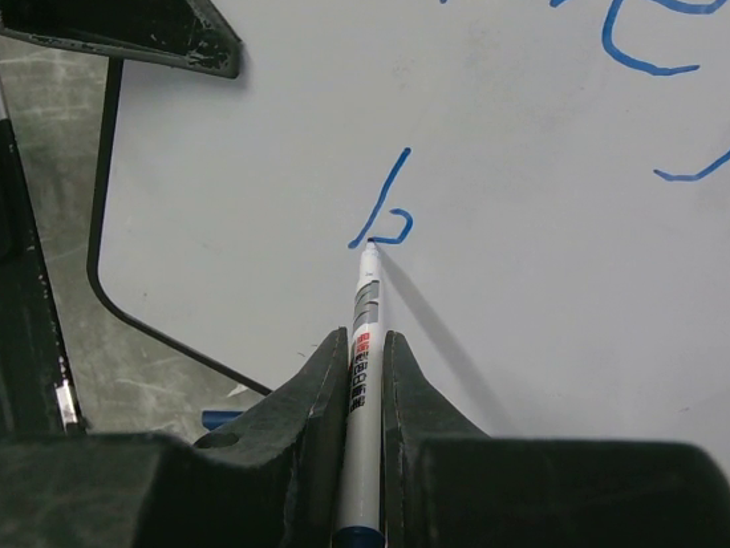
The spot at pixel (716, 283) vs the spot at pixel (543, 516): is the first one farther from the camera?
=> yes
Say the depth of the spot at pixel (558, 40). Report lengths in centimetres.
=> 16.4 centimetres
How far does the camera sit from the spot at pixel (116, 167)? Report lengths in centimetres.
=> 23.4 centimetres
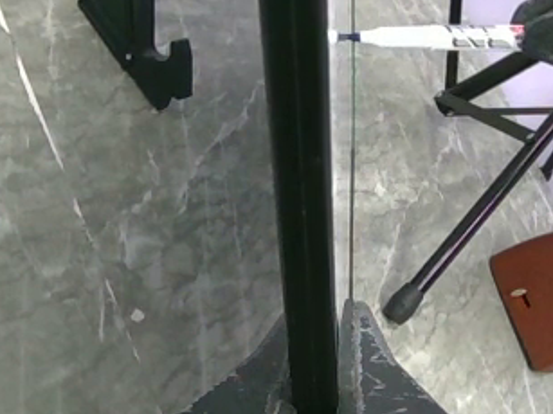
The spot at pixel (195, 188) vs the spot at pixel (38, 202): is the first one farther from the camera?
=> yes
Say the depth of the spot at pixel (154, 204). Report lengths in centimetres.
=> 36.9 centimetres
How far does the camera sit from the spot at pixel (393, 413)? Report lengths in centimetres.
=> 8.6 centimetres
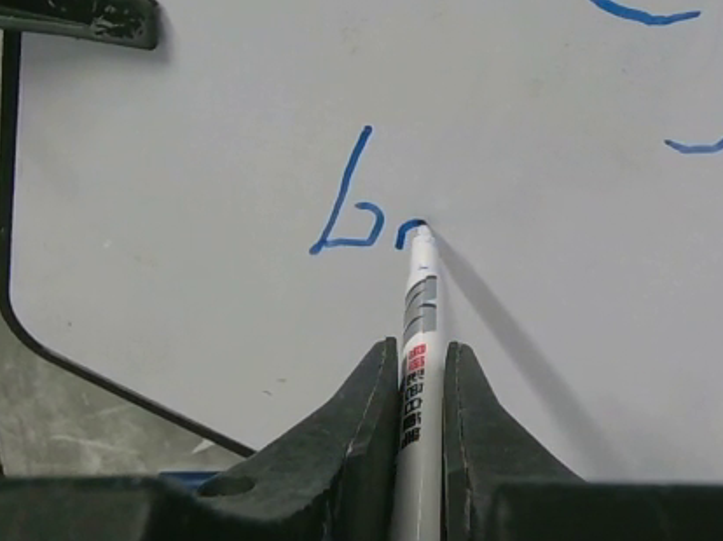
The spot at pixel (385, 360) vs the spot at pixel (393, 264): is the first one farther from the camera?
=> no
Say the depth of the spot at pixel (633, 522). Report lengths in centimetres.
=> 3.3 centimetres
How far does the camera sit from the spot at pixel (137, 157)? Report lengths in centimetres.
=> 24.0 centimetres
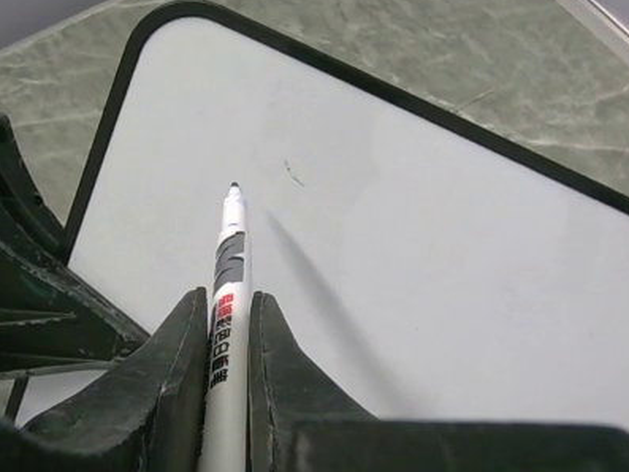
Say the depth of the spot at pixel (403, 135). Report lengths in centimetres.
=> 23.3 centimetres
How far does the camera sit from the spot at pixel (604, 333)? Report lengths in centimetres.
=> 25.3 centimetres
